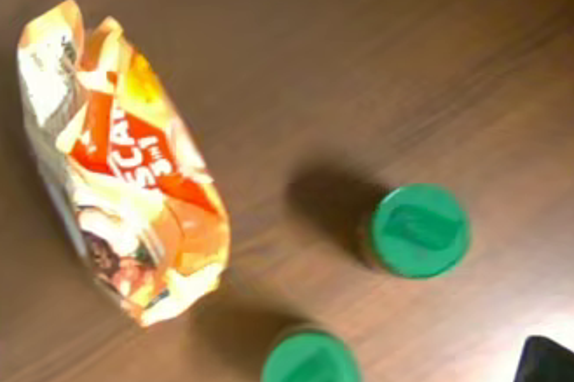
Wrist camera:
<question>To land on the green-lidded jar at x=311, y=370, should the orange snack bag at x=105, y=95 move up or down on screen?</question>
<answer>Down.</answer>
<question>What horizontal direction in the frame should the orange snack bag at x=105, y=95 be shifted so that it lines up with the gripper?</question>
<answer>Right.</answer>
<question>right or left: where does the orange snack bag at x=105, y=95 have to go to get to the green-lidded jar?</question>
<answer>Right.</answer>
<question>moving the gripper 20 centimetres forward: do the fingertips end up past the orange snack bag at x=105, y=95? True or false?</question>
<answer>False.</answer>
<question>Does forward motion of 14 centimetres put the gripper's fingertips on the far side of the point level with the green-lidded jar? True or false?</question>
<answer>False.</answer>
